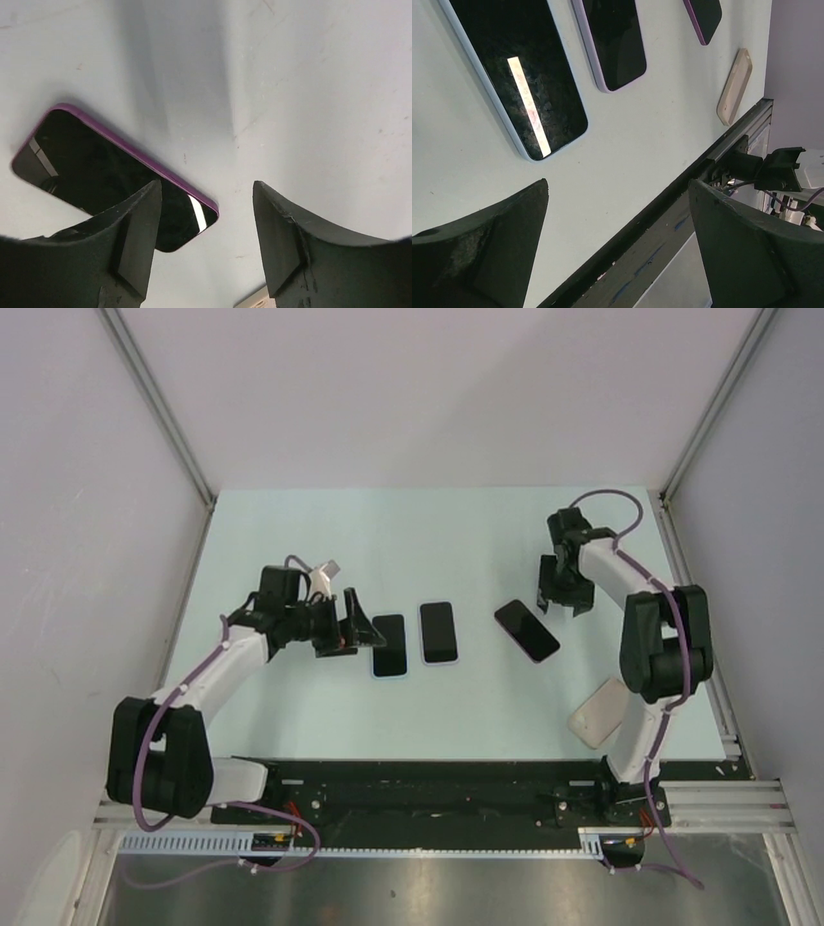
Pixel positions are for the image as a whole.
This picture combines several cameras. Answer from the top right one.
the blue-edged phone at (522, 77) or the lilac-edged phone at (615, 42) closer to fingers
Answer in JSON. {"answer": "blue-edged phone"}
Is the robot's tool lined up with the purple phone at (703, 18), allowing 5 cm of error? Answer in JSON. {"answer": false}
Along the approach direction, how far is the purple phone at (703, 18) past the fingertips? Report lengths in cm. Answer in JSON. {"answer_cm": 31.8}
